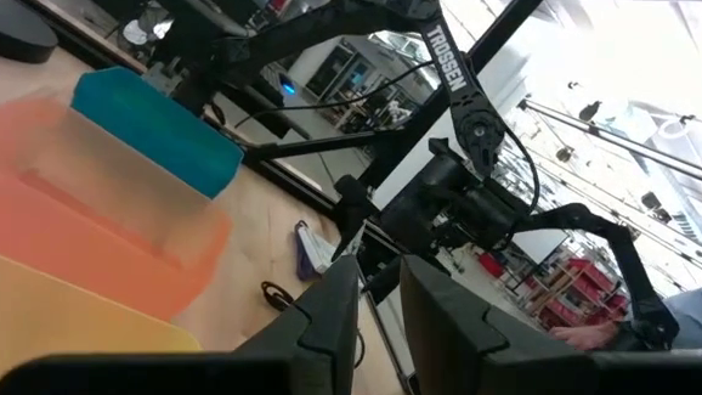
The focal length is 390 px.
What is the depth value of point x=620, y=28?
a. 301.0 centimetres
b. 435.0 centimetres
a.
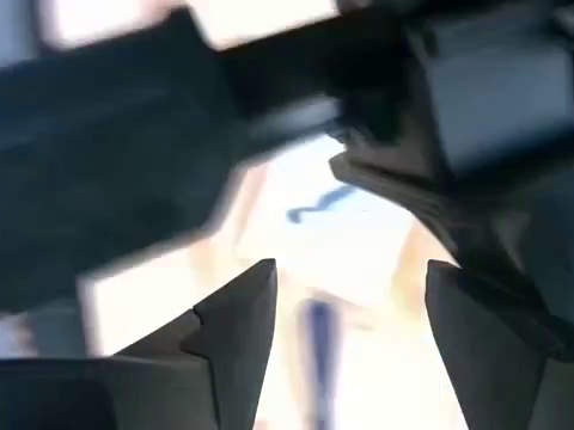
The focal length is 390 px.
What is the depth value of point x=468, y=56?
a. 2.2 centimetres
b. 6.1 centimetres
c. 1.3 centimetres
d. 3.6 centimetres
b.
